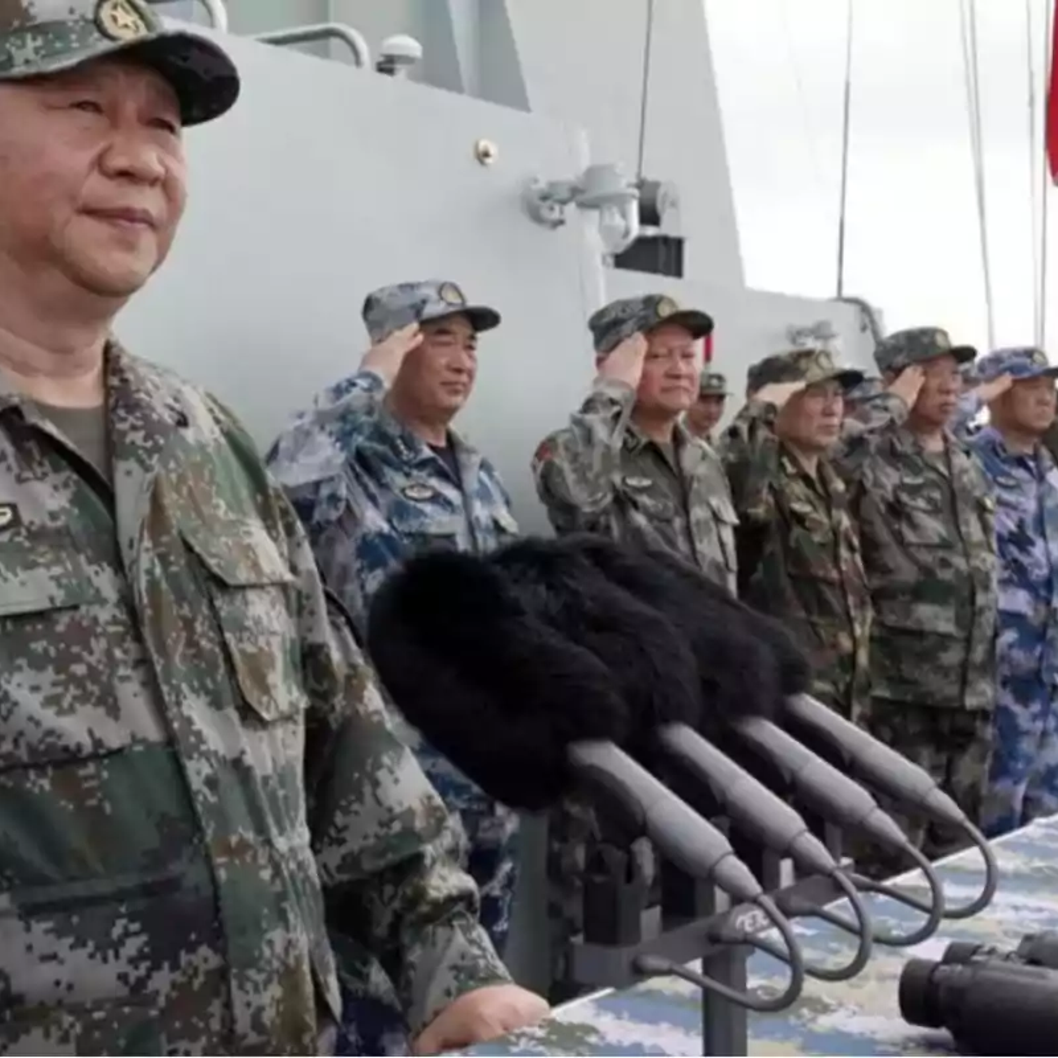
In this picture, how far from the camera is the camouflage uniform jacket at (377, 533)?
Approximately 4.656 m.
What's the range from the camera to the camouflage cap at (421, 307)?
Approximately 4.688 m.
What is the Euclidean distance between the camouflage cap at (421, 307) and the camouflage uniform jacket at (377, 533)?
Approximately 0.407 m.
